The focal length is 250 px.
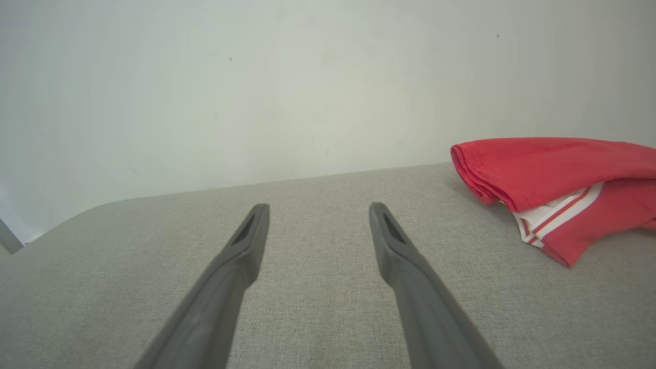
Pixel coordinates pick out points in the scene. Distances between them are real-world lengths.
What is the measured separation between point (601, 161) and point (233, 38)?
0.65m

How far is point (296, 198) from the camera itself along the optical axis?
401mm

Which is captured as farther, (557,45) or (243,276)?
(557,45)

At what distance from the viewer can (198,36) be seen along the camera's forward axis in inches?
21.21

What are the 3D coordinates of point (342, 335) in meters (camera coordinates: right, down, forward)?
(0.012, 0.103, 0.195)

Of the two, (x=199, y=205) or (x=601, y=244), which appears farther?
(x=199, y=205)

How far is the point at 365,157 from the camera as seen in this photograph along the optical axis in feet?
2.02

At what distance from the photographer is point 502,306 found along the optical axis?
19.3cm

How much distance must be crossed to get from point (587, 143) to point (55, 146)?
1171 millimetres

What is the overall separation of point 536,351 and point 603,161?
0.22 m

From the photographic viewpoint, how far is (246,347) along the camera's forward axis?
0.20 meters

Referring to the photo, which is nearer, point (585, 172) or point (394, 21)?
point (585, 172)

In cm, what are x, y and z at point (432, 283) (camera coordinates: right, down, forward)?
(3.0, 2.2, 7.0)

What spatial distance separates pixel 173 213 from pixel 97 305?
185 millimetres

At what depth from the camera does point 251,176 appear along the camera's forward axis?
0.67 m

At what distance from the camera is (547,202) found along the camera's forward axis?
0.24 meters

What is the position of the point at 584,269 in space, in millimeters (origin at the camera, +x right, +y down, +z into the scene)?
(223, 57, 207)

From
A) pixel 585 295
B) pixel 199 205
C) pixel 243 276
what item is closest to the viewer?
pixel 243 276

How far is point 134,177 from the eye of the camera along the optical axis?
2.313ft

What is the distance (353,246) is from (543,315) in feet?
0.55

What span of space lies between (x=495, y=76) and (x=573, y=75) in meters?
0.16

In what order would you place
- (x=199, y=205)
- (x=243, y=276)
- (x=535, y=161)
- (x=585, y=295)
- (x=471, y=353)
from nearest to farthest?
(x=471, y=353) → (x=243, y=276) → (x=585, y=295) → (x=535, y=161) → (x=199, y=205)

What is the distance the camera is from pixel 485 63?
1.646 feet
